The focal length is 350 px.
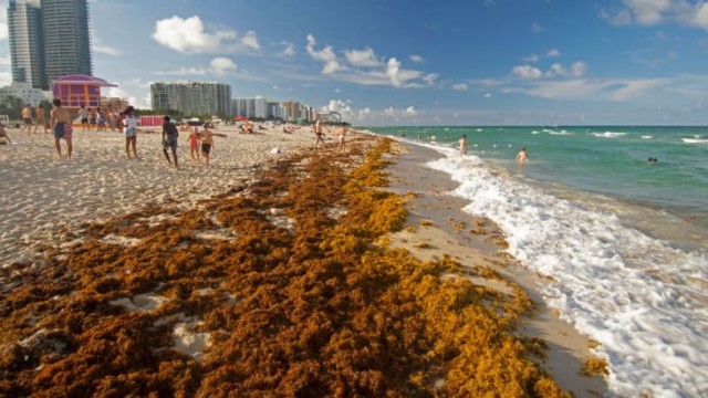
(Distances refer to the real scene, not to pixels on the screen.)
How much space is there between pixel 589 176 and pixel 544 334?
54.8 feet

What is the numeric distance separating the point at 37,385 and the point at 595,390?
4.51 meters

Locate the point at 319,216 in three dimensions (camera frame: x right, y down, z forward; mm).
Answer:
(-748, 368, 7441)

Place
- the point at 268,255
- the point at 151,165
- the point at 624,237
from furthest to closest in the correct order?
1. the point at 151,165
2. the point at 624,237
3. the point at 268,255

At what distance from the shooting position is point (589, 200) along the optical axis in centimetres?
1080

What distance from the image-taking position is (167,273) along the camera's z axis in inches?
178

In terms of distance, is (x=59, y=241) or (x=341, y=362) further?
(x=59, y=241)

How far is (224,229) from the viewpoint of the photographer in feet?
21.0

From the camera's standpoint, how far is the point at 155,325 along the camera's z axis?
3.50 m

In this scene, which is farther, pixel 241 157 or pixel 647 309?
pixel 241 157

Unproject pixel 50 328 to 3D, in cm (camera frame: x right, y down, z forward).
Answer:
(-292, 125, 333)

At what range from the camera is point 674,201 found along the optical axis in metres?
11.0

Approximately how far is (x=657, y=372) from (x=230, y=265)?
4846 millimetres

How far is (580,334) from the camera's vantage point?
372cm

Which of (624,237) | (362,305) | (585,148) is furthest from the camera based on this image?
(585,148)

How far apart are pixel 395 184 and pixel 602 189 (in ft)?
27.3

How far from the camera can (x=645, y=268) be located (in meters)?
5.48

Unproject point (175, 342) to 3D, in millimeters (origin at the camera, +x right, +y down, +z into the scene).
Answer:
(-1702, 1365, 3301)

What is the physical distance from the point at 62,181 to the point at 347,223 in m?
7.60

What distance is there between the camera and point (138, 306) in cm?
386

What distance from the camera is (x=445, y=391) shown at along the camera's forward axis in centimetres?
286

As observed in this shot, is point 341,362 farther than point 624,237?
No

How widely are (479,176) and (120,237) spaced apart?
40.7 ft
